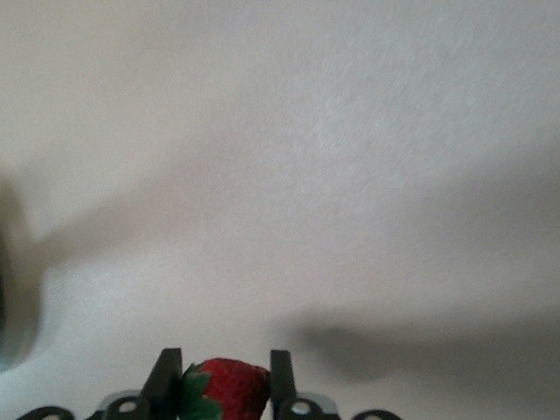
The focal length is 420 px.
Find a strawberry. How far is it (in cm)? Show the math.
Pixel: (224, 393)
Opposite edges: (180, 395), (259, 418)
Size in the image = sqrt((259 - 180)**2 + (418 - 395)**2) = 82 px
Actual size ~ 2.8 cm
Distance from the camera = focal length * actual size / size in the image = 420 * 2.8 / 82 = 14.3 cm
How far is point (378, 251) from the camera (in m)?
0.178
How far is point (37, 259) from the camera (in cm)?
30.3
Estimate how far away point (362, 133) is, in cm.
17.4
